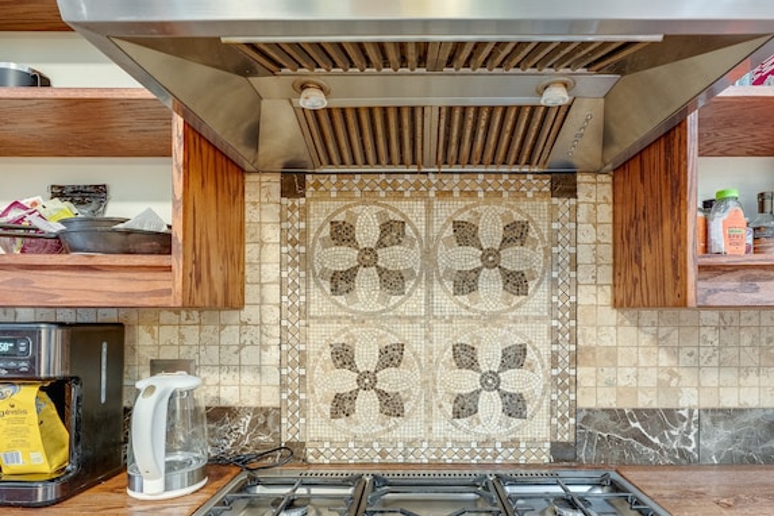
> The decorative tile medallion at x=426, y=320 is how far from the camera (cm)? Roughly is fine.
Approximately 155 cm
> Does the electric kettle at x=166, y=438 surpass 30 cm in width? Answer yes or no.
No
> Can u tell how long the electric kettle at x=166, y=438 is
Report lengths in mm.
Approximately 264 mm
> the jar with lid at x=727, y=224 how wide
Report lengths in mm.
Approximately 81 mm
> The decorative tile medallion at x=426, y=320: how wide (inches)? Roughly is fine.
Approximately 29 in
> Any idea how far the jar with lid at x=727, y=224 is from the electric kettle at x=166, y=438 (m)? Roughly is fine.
Approximately 1.30 m
